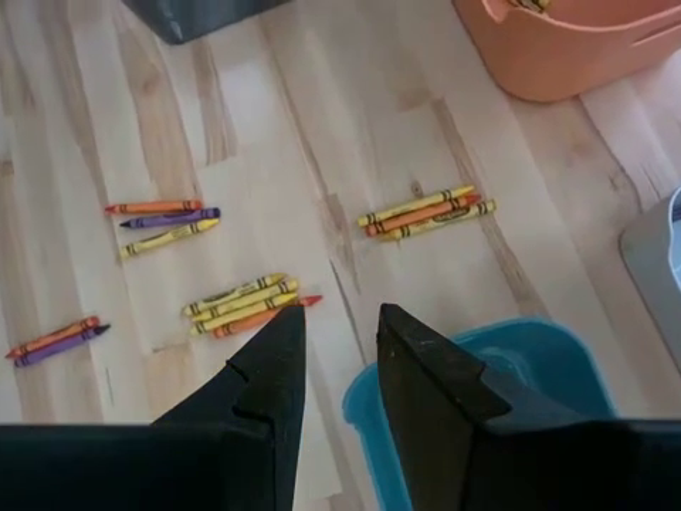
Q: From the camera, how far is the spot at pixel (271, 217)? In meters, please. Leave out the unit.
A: 0.383
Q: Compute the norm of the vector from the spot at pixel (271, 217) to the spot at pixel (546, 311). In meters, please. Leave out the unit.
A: 0.223
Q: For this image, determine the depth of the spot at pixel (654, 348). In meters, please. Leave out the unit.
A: 0.335
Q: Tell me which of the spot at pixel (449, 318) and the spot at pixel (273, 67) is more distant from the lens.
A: spot at pixel (273, 67)
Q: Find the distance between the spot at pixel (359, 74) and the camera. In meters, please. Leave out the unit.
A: 0.397
